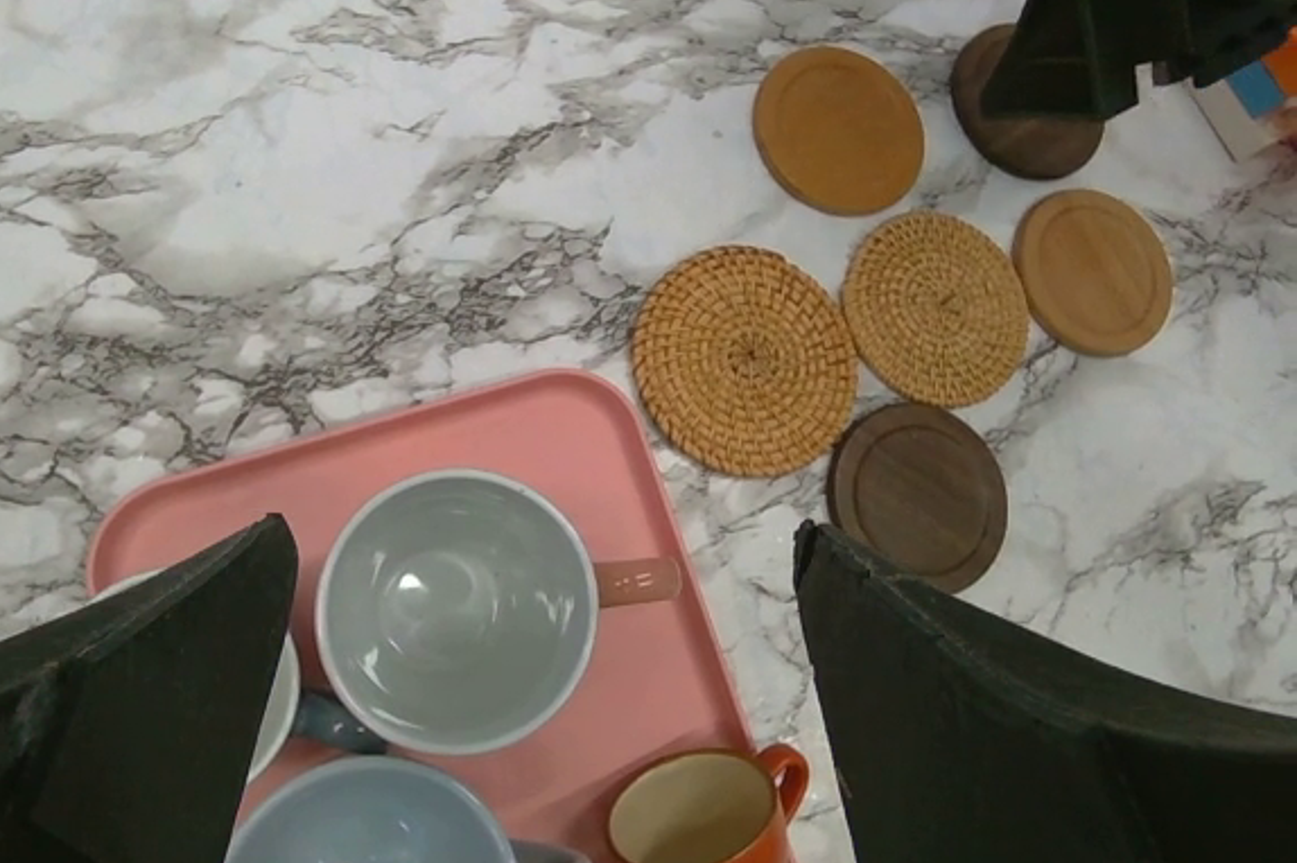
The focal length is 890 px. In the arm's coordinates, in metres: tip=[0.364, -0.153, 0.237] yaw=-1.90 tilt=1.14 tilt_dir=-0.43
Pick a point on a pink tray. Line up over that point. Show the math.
Pink tray: at (561, 432)
Where the gripper would land: (456, 608)
Error right in the image: about 0.045 m
Error up in the image: about 0.076 m
Image right, in the arm's axes = (cos(yaw), sin(yaw)) = (cos(-1.90), sin(-1.90)) = (-0.323, -0.946)
Image up, in the arm's axes = (-sin(yaw), cos(yaw)) = (0.946, -0.323)
Move = error right * image right + error up * image up = 0.045 * (-0.323, -0.946) + 0.076 * (0.946, -0.323) = (0.057, -0.067) m
New position = tip + move = (0.364, -0.153) + (0.057, -0.067) = (0.421, -0.220) m
Length of the move = sqrt(0.057^2 + (-0.067)^2) = 0.088 m
Lined up to begin with (within 0.02 m)? 0.088 >= 0.02, so no
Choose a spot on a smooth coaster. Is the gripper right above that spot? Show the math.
Smooth coaster: at (837, 123)
Where the gripper would land: (456, 608)
Error right in the image: about 0.181 m
Error up in the image: about 0.239 m
Image right, in the arm's axes = (cos(yaw), sin(yaw)) = (cos(-1.90), sin(-1.90)) = (-0.323, -0.946)
Image up, in the arm's axes = (-sin(yaw), cos(yaw)) = (0.946, -0.323)
Move = error right * image right + error up * image up = 0.181 * (-0.323, -0.946) + 0.239 * (0.946, -0.323) = (0.168, -0.248) m
New position = tip + move = (0.364, -0.153) + (0.168, -0.248) = (0.532, -0.401) m
Length of the move = sqrt(0.168^2 + (-0.248)^2) = 0.300 m
Lined up (within 0.02 m)? 0.300 >= 0.02, so no
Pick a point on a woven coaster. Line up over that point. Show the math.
Woven coaster: at (742, 342)
Where the gripper would land: (456, 608)
Error right in the image: about 0.127 m
Error up in the image: about 0.121 m
Image right, in the arm's axes = (cos(yaw), sin(yaw)) = (cos(-1.90), sin(-1.90)) = (-0.323, -0.946)
Image up, in the arm's axes = (-sin(yaw), cos(yaw)) = (0.946, -0.323)
Move = error right * image right + error up * image up = 0.127 * (-0.323, -0.946) + 0.121 * (0.946, -0.323) = (0.073, -0.159) m
New position = tip + move = (0.364, -0.153) + (0.073, -0.159) = (0.437, -0.312) m
Length of the move = sqrt(0.073^2 + (-0.159)^2) = 0.175 m
Lined up to begin with (within 0.02 m)? 0.175 >= 0.02, so no
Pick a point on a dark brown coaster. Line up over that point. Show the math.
Dark brown coaster: at (918, 484)
Where the gripper would land: (456, 608)
Error right in the image: about 0.210 m
Error up in the image: about 0.060 m
Image right, in the arm's axes = (cos(yaw), sin(yaw)) = (cos(-1.90), sin(-1.90)) = (-0.323, -0.946)
Image up, in the arm's axes = (-sin(yaw), cos(yaw)) = (0.946, -0.323)
Move = error right * image right + error up * image up = 0.210 * (-0.323, -0.946) + 0.060 * (0.946, -0.323) = (-0.011, -0.218) m
New position = tip + move = (0.364, -0.153) + (-0.011, -0.218) = (0.353, -0.371) m
Length of the move = sqrt((-0.011)^2 + (-0.218)^2) = 0.218 m
Lined up to begin with (within 0.02 m)? 0.218 >= 0.02, so no
